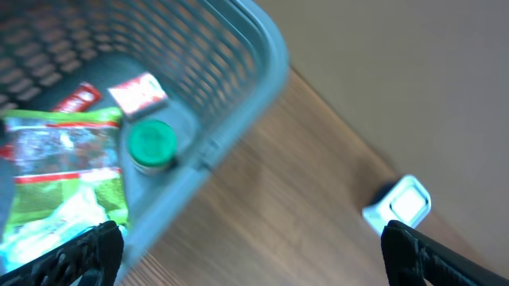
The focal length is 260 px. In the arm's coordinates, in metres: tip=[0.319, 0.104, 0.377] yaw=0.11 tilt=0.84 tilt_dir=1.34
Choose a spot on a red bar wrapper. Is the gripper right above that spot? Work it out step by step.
Red bar wrapper: at (77, 100)
Where the gripper would land: (171, 229)
Gap right in the image ≈ -0.169 m
Gap up in the image ≈ 0.191 m
Image right, in the arm's axes = (cos(yaw), sin(yaw)) = (cos(0.11), sin(0.11)) = (0.994, 0.110)
Image up, in the arm's axes = (-sin(yaw), cos(yaw)) = (-0.110, 0.994)
Move = gap right * image right + gap up * image up = -0.169 * (0.994, 0.110) + 0.191 * (-0.110, 0.994) = (-0.189, 0.171) m
New position = tip + move = (0.319, 0.104) + (-0.189, 0.171) = (0.130, 0.275) m
Length of the move = sqrt((-0.189)^2 + 0.171^2) = 0.255 m
Lined up (within 0.02 m)? 0.255 >= 0.02, so no
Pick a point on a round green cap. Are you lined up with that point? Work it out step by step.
Round green cap: at (152, 144)
Where the gripper would land: (171, 229)
Gap right in the image ≈ -0.047 m
Gap up in the image ≈ 0.111 m
Image right, in the arm's axes = (cos(yaw), sin(yaw)) = (cos(0.11), sin(0.11)) = (0.994, 0.110)
Image up, in the arm's axes = (-sin(yaw), cos(yaw)) = (-0.110, 0.994)
Move = gap right * image right + gap up * image up = -0.047 * (0.994, 0.110) + 0.111 * (-0.110, 0.994) = (-0.059, 0.105) m
New position = tip + move = (0.319, 0.104) + (-0.059, 0.105) = (0.260, 0.209) m
Length of the move = sqrt((-0.059)^2 + 0.105^2) = 0.120 m
Lined up (within 0.02 m)? 0.120 >= 0.02, so no
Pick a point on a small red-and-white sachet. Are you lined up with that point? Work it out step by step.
Small red-and-white sachet: at (139, 94)
Where the gripper would land: (171, 229)
Gap right in the image ≈ -0.081 m
Gap up in the image ≈ 0.216 m
Image right, in the arm's axes = (cos(yaw), sin(yaw)) = (cos(0.11), sin(0.11)) = (0.994, 0.110)
Image up, in the arm's axes = (-sin(yaw), cos(yaw)) = (-0.110, 0.994)
Move = gap right * image right + gap up * image up = -0.081 * (0.994, 0.110) + 0.216 * (-0.110, 0.994) = (-0.104, 0.206) m
New position = tip + move = (0.319, 0.104) + (-0.104, 0.206) = (0.215, 0.310) m
Length of the move = sqrt((-0.104)^2 + 0.206^2) = 0.231 m
Lined up (within 0.02 m)? 0.231 >= 0.02, so no
